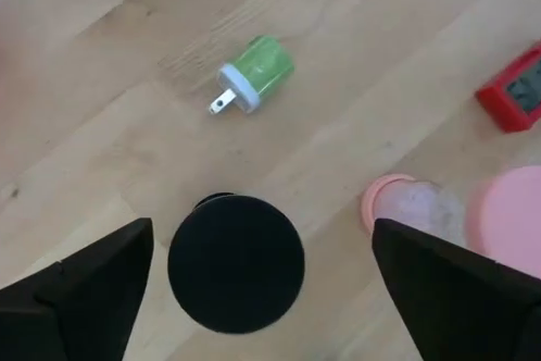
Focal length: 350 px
Along the gripper's forward direction, how far do the fingertips have left to the plug adapter seen at (252, 72)? -> Counting only the direction the gripper points, the plug adapter seen at (252, 72) is ahead of the jaw tips by 10.0 cm.
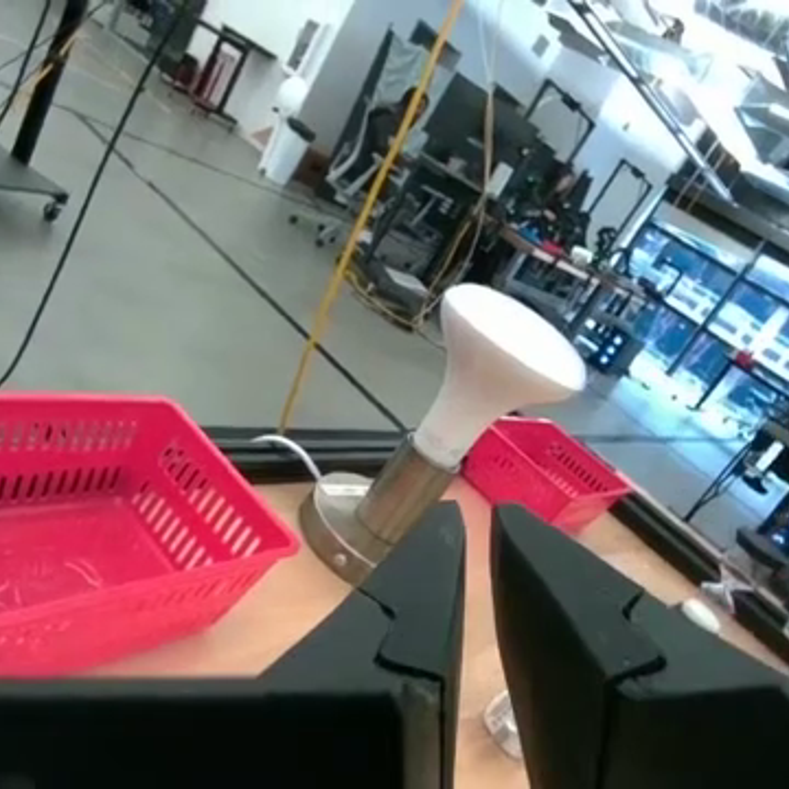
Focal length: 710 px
Along the gripper's forward direction, how far do the fingertips have left to the white globe seen at (502, 360)? -> Counting only the direction the gripper points, the white globe seen at (502, 360) is ahead of the jaw tips by 25.2 cm.
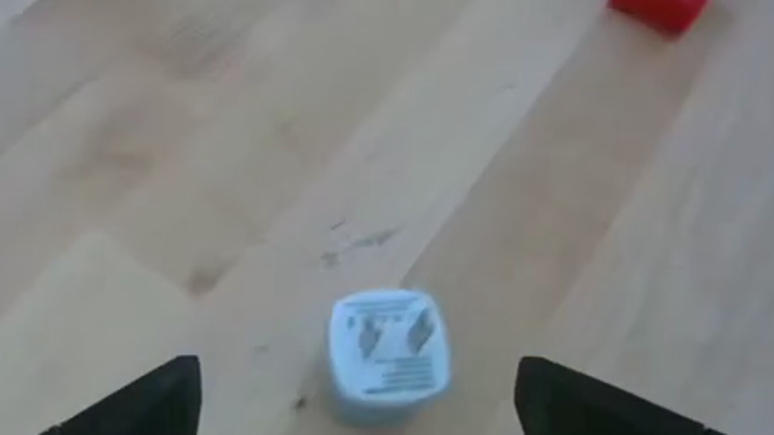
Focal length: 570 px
Along the gripper's forward direction, how far do the fingertips have left to the small light-blue cube seen at (387, 357)? -> Counting only the direction the gripper points, the small light-blue cube seen at (387, 357) is ahead of the jaw tips by 2.8 cm.
